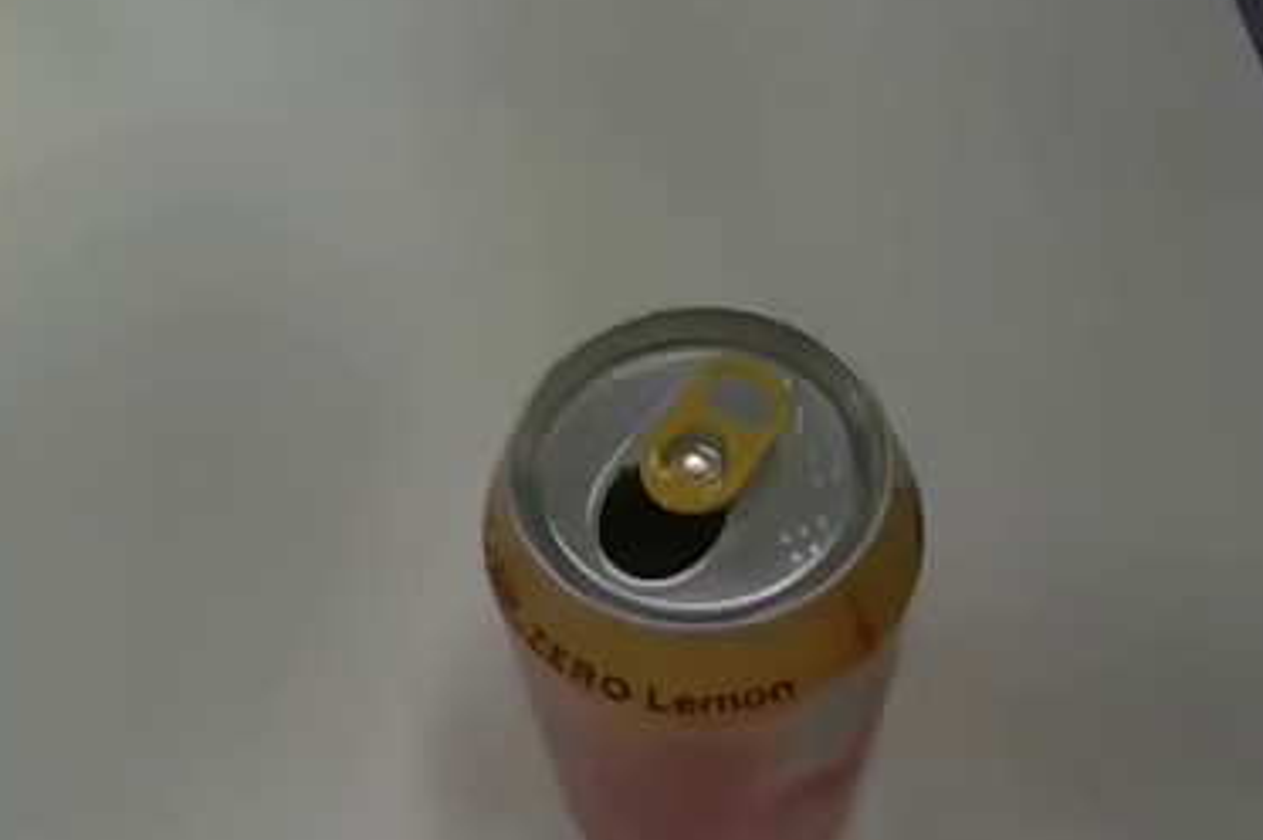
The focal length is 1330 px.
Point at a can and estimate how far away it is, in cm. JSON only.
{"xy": [702, 607], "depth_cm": 18.0}
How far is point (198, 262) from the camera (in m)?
0.40
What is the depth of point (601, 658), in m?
0.19
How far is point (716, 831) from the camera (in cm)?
23.7
